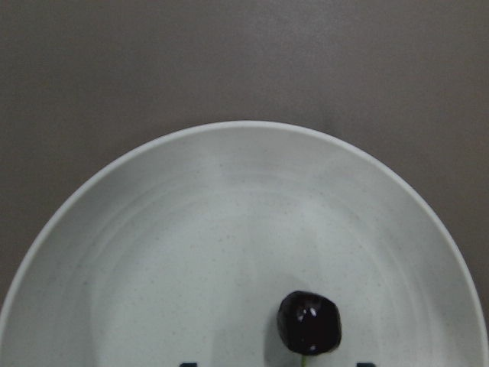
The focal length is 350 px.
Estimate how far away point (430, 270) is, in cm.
15.9
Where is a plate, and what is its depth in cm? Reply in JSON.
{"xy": [230, 214], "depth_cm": 16.6}
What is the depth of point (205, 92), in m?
0.179
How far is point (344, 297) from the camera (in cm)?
16.6
